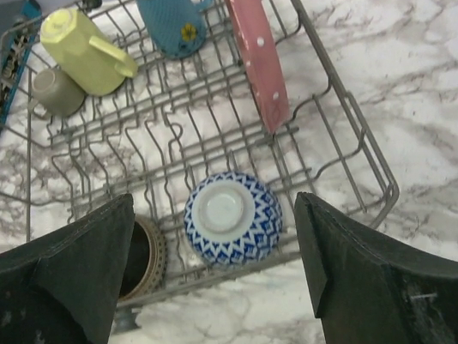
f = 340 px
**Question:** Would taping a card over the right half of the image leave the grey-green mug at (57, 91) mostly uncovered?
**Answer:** yes

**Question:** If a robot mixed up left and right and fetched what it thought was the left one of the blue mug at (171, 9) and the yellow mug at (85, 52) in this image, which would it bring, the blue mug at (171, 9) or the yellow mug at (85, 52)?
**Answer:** the blue mug

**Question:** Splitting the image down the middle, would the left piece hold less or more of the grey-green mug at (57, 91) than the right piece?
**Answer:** more

